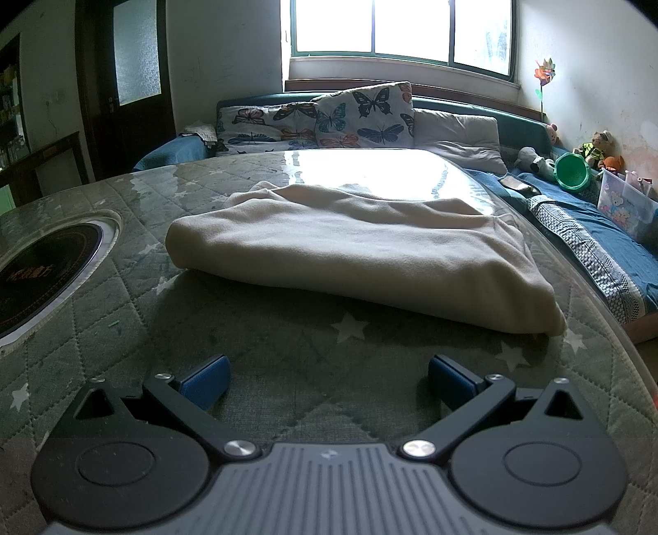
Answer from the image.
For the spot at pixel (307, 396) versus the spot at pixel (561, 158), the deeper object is the spot at pixel (561, 158).
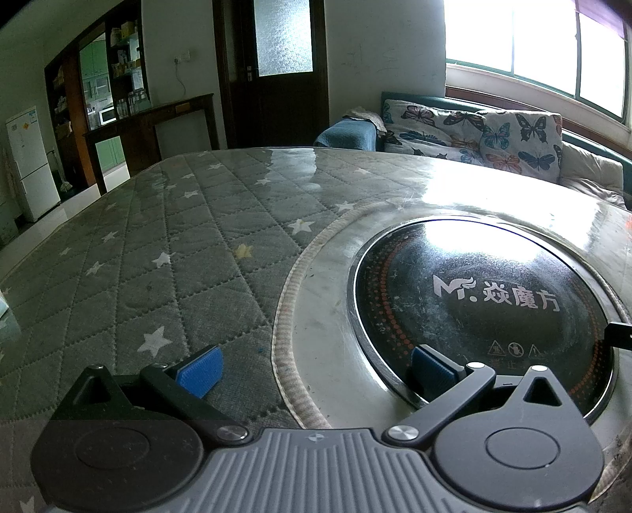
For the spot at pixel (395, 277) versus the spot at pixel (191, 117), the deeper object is the spot at pixel (191, 117).
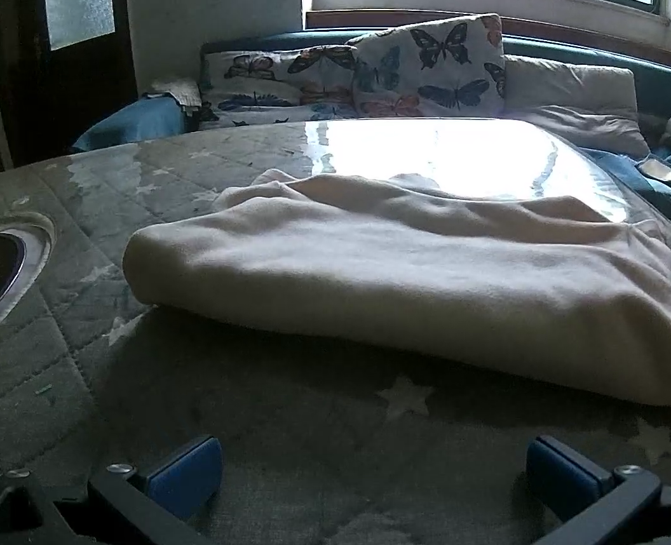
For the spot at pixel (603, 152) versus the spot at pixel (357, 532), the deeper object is the spot at pixel (603, 152).
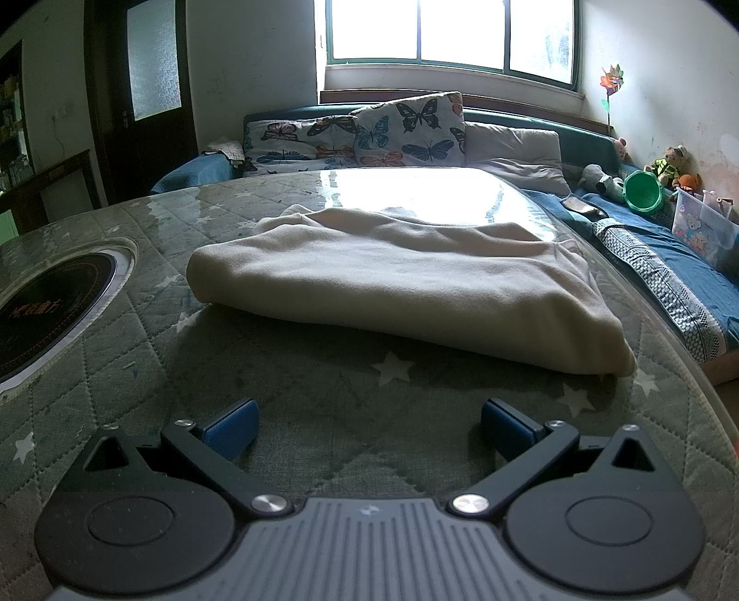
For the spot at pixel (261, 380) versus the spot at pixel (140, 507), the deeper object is the spot at pixel (261, 380).
